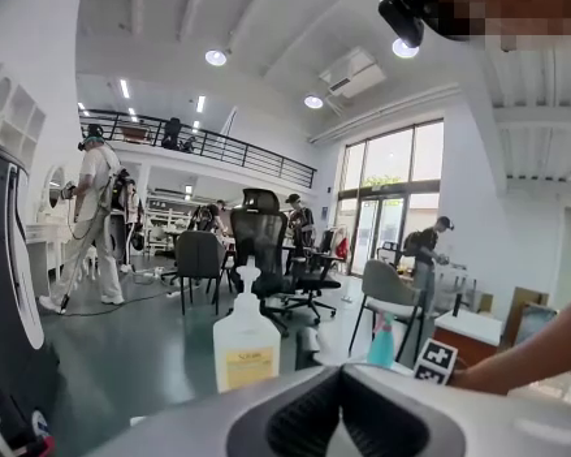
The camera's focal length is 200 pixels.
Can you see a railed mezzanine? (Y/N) Y
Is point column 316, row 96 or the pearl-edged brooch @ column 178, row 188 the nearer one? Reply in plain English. There isn't a pearl-edged brooch in this view.
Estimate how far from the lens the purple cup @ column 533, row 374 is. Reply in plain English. I can't tell, because I don't see any purple cup.
